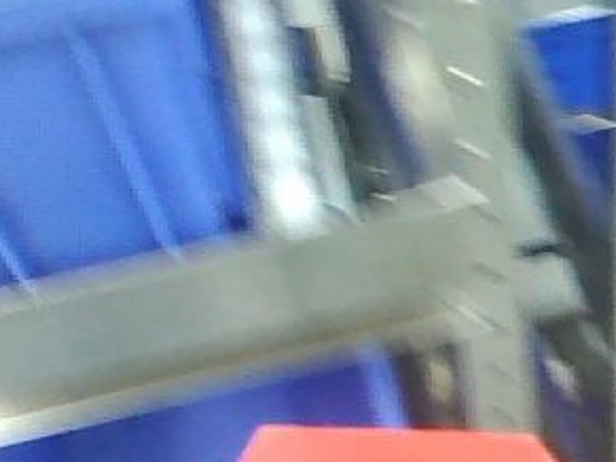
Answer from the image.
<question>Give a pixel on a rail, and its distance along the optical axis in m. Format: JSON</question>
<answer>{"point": [94, 354], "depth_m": 0.541}</answer>
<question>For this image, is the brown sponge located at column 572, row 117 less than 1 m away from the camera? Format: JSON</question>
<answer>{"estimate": null}</answer>
